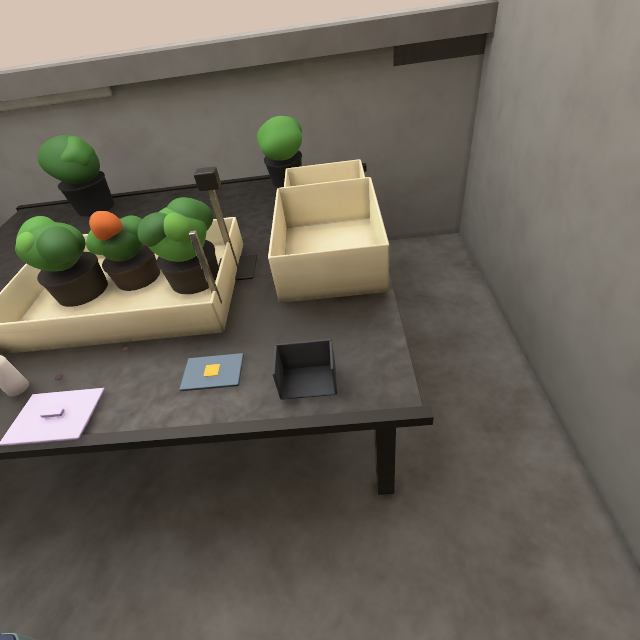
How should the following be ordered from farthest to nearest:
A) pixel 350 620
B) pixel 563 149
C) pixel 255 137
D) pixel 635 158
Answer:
pixel 255 137
pixel 563 149
pixel 350 620
pixel 635 158

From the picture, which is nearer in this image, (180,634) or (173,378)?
(173,378)

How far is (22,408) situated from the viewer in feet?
4.421

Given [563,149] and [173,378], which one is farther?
[563,149]

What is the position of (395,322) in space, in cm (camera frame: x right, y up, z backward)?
(27.3, -0.9, -144.1)

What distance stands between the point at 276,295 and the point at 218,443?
888 millimetres

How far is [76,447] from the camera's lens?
3.948 feet

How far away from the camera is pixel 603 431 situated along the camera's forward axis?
1.564 m

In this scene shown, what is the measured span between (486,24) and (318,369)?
2.150 m

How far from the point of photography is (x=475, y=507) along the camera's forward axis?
5.443ft

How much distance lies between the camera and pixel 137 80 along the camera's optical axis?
7.540 feet

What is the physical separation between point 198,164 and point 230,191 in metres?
0.520

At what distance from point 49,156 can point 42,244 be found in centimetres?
96.5

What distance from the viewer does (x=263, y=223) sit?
82.16 inches

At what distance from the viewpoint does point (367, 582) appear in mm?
1510

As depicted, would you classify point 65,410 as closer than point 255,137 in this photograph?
Yes

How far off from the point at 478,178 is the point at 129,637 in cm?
296.7

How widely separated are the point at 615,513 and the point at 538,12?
2097 mm

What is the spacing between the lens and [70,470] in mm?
2006

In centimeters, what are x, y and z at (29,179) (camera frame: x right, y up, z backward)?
(-203.2, 98.3, -279.0)

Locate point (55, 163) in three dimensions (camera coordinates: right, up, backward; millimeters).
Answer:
(-1428, 845, -2154)

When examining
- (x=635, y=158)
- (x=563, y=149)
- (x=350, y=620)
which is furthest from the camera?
(x=563, y=149)

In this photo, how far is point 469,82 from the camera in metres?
2.438
